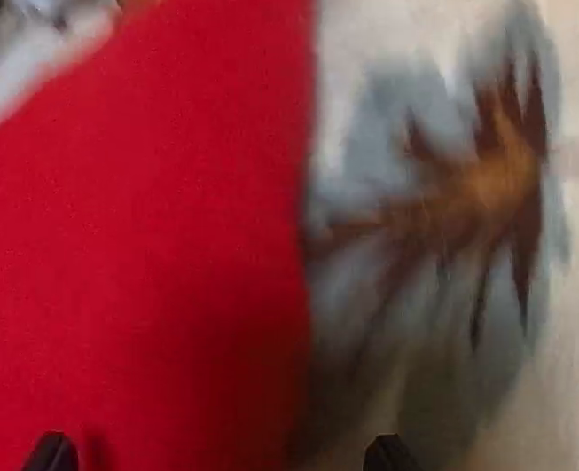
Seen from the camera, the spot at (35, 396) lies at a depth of 0.157 meters.
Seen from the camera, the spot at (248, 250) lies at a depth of 0.166 meters.
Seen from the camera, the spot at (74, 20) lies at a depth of 0.360 meters.
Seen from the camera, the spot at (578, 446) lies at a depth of 0.107 meters.
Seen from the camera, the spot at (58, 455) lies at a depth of 0.102 meters.
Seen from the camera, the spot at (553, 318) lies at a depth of 0.127 meters.
